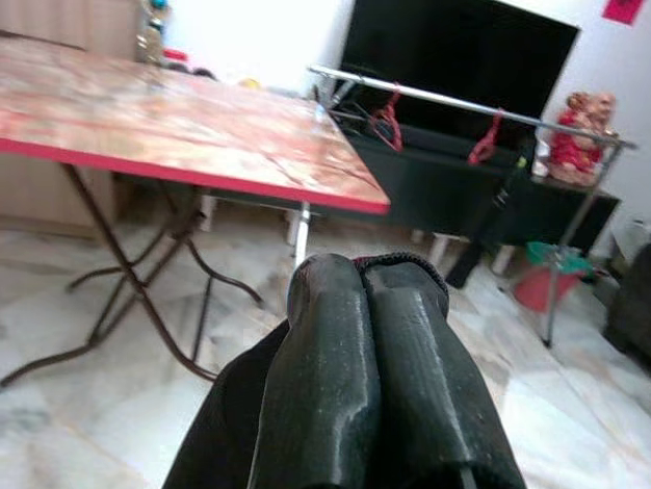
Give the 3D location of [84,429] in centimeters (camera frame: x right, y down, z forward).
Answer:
(-53.5, 41.1, 94.1)

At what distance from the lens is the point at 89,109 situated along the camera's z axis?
0.687 metres

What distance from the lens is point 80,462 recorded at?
0.880 metres

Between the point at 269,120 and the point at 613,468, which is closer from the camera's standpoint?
the point at 269,120

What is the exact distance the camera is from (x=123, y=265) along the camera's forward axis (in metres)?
0.853

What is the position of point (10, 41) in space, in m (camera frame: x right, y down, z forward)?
(-0.761, -0.492, 1.028)

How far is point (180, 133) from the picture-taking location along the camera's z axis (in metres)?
0.672

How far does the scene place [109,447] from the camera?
918mm

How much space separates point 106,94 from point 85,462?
74.9 cm

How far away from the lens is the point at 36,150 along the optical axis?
1.710 ft

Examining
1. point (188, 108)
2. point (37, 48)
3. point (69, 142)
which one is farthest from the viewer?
point (37, 48)

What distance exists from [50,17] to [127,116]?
2.579 ft

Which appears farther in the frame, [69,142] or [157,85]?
[157,85]

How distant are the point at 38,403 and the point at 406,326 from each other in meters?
1.172

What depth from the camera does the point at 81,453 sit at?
89.6cm

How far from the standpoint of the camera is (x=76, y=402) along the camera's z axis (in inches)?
39.05

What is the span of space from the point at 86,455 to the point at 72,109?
2.312 feet
